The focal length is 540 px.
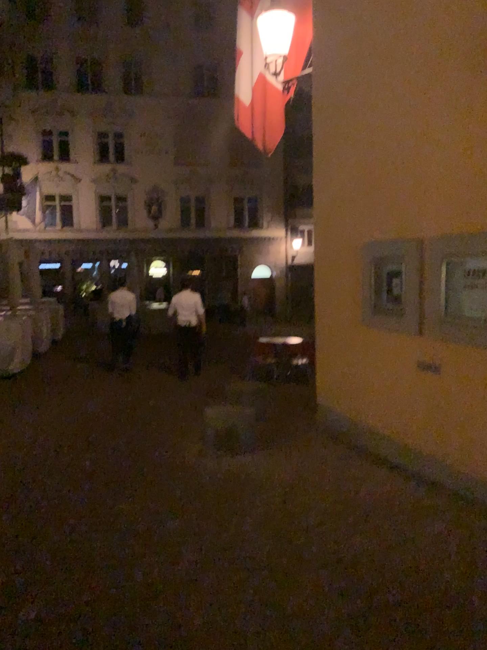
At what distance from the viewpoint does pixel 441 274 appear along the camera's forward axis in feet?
11.9

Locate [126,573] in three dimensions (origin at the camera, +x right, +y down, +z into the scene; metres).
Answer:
(-0.62, 1.37, 2.90)

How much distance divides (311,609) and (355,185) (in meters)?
3.34

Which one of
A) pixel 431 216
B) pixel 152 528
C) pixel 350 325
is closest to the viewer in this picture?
pixel 152 528

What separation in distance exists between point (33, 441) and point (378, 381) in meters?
3.05

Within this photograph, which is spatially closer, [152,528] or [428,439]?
[152,528]

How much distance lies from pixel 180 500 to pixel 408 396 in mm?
1870

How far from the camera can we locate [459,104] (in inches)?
137

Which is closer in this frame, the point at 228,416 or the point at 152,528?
the point at 152,528

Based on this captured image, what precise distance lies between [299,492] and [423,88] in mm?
3026

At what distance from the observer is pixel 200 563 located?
3.04 metres

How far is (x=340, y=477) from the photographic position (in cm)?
422

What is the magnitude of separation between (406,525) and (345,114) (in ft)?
11.0

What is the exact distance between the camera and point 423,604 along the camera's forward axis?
259cm

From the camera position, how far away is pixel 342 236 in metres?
4.83

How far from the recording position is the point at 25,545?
3229 mm

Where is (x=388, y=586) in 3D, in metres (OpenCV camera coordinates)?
(0.74, 1.37, 2.76)

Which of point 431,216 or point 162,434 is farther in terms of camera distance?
point 162,434

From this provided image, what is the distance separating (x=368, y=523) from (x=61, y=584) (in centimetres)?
189

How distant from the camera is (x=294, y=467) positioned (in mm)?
4441

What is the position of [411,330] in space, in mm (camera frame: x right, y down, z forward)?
(1241, 90, 3980)

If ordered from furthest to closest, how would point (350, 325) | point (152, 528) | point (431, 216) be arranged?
point (350, 325)
point (431, 216)
point (152, 528)

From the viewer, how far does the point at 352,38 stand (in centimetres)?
456
